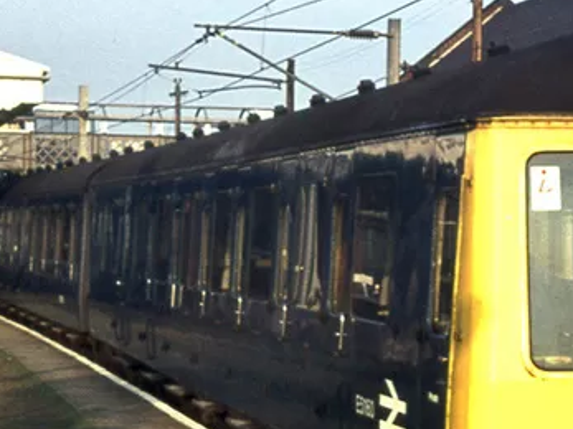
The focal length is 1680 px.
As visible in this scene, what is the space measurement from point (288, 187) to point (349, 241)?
5.68ft

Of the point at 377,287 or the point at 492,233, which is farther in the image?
the point at 377,287

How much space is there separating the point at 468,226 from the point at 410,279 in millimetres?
951

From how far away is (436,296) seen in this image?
8.33 meters

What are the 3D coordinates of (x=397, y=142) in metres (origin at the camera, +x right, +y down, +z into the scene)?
(0.61, -0.40, 9.26)

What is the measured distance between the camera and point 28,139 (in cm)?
6614

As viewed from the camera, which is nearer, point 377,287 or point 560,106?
point 560,106

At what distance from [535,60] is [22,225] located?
2256 cm

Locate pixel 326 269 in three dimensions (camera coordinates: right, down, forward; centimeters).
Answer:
(25, 35, 1069)

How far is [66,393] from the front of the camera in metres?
17.5

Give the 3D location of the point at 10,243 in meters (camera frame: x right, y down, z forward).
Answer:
(-5.11, 0.55, 31.79)

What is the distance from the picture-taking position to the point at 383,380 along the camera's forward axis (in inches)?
362

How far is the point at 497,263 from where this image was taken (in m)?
7.70

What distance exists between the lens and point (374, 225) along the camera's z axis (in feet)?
31.6

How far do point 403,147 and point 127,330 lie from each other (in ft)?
34.5

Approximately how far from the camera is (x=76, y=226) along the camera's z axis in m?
23.5

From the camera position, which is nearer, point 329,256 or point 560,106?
point 560,106

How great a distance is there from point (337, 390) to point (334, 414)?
17 cm

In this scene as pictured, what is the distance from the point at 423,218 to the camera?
8689 millimetres

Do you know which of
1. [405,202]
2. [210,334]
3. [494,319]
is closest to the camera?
[494,319]

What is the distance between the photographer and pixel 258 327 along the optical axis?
12580 millimetres

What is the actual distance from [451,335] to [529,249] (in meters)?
0.60

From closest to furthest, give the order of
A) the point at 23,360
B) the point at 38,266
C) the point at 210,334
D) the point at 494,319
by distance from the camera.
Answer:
1. the point at 494,319
2. the point at 210,334
3. the point at 23,360
4. the point at 38,266
